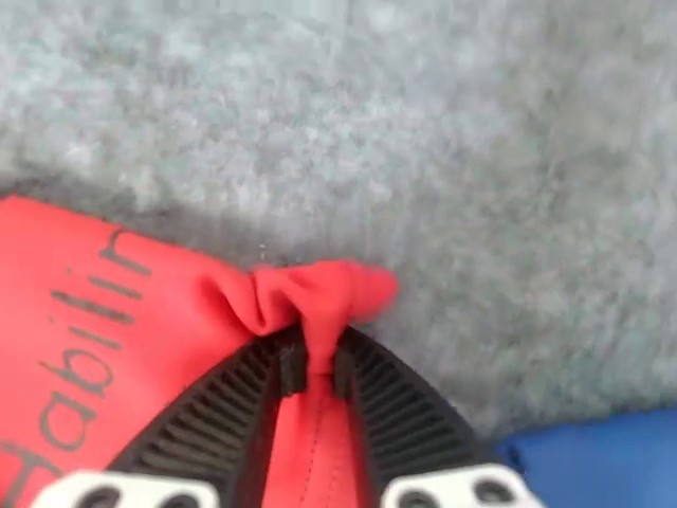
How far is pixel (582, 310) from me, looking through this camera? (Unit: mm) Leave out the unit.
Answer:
127
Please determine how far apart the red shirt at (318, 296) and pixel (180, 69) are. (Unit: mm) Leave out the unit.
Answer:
59
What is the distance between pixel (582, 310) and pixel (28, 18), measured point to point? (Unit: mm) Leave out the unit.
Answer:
149
